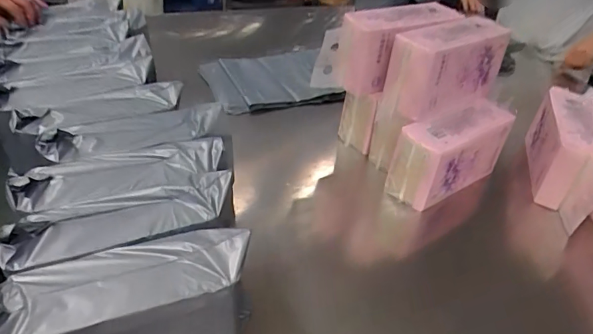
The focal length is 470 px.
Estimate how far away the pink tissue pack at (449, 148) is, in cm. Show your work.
Endpoints: (384, 190), (515, 117)
True size ≈ 27.9 cm
Apparent size = √((515 − 384)² + (190 − 117)²) = 150 px
Distance from the camera = focal length × true size ÷ apparent size = 470 × 27.9 ÷ 150 = 87.4 cm
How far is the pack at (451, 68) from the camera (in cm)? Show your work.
Endpoints: (378, 119), (508, 29)
True size ≈ 30.3 cm
Apparent size = √((508 − 378)² + (119 − 29)²) = 158 px
Distance from the camera = focal length × true size ÷ apparent size = 470 × 30.3 ÷ 158 = 90.1 cm
